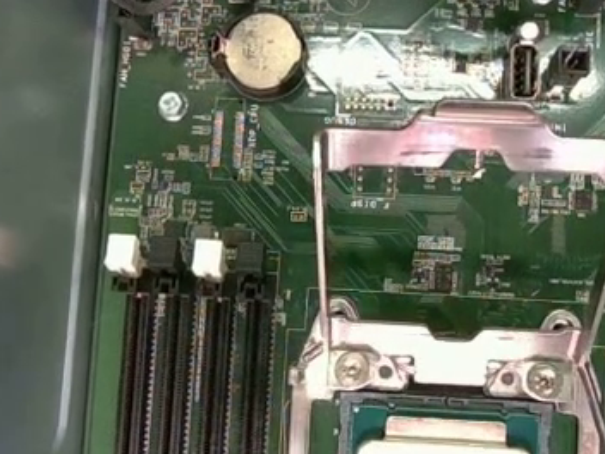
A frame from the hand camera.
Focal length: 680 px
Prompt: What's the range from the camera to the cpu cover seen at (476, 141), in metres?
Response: around 0.122 m

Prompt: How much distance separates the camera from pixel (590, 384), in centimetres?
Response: around 15.6 cm

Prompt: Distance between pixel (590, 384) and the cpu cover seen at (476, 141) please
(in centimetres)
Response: around 7.3 cm

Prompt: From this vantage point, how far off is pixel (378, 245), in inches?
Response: around 6.7 in

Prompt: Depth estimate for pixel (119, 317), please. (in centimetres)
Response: around 17.6 cm

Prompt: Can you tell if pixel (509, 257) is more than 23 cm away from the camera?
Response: no

